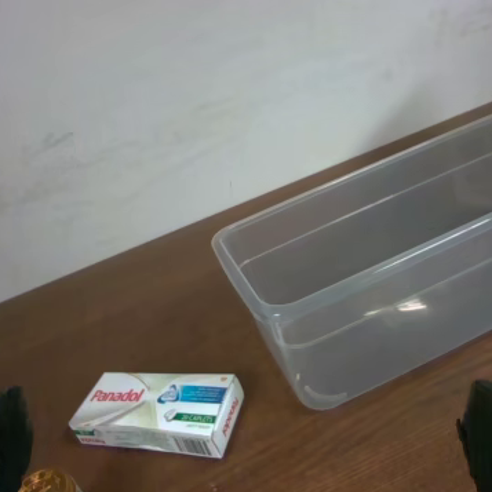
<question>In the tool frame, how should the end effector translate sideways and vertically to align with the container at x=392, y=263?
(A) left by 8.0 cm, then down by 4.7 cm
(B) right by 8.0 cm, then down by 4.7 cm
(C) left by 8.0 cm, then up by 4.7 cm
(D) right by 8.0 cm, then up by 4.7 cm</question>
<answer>B</answer>
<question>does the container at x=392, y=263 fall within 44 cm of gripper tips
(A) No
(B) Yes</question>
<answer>B</answer>
